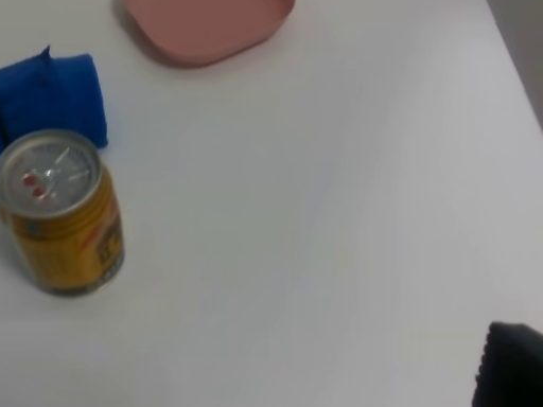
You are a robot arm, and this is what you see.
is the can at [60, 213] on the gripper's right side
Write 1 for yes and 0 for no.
0
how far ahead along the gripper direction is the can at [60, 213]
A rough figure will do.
About 22 cm
